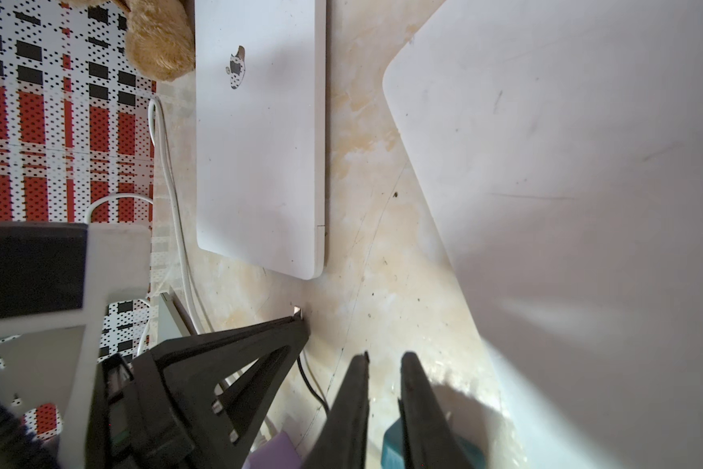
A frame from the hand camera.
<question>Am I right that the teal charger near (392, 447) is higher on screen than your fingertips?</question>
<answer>no</answer>
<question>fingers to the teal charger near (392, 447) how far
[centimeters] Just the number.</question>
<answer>4.9</answer>
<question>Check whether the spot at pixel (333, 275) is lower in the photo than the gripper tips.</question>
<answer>no</answer>
